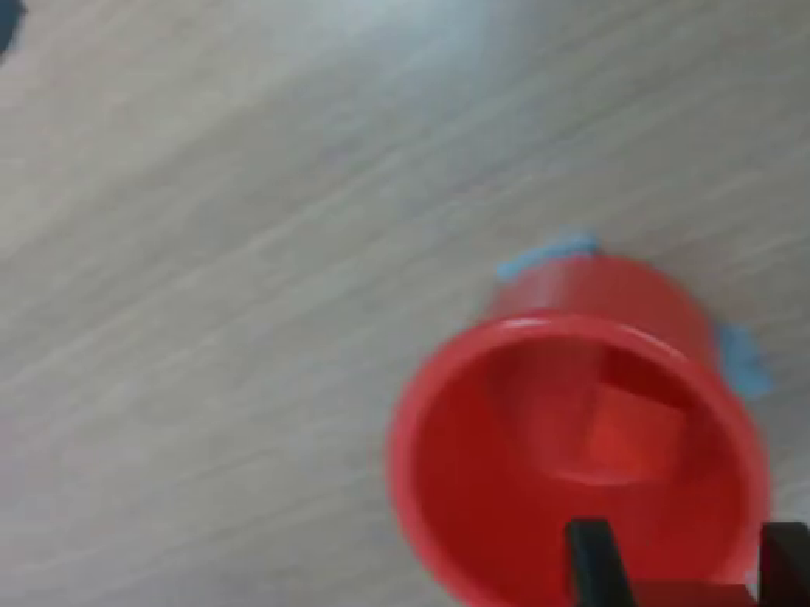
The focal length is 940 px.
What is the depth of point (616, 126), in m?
0.281
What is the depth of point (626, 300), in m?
0.248
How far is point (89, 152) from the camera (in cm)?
31.7
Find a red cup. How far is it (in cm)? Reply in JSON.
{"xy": [512, 464], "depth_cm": 30.8}
